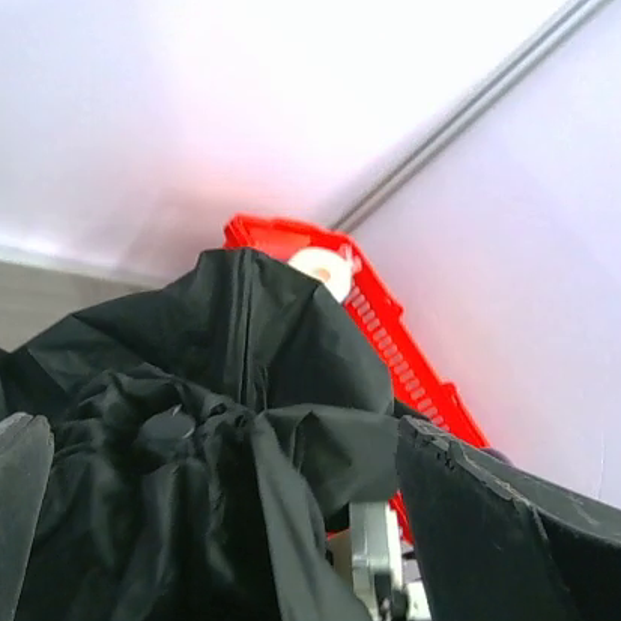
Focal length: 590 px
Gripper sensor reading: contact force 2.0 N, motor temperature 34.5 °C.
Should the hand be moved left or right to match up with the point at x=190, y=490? Left for the point at x=190, y=490.
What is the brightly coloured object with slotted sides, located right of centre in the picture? A red plastic basket
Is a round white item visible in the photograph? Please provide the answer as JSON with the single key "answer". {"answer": "yes"}
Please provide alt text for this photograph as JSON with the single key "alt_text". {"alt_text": "Crumpled black fabric between dark gripper fingers, with a red plastic basket and pale walls behind it."}
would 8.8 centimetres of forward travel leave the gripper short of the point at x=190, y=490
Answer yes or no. No.
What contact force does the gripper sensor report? The gripper sensor reports a contact force of 2.0 N.
